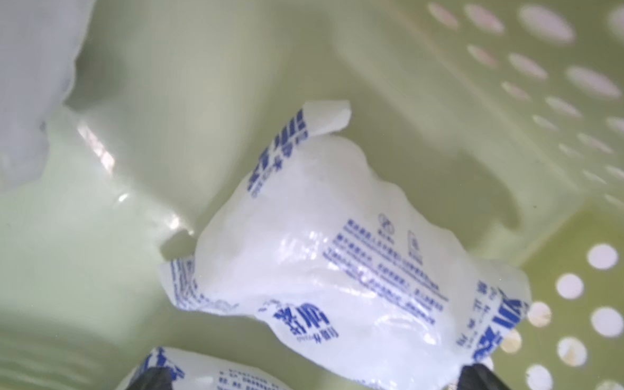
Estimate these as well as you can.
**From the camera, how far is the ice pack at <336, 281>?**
~9.7 cm.

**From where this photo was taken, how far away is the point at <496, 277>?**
~11.3 cm.

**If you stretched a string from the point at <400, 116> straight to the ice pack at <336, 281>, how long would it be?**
~5.4 cm.

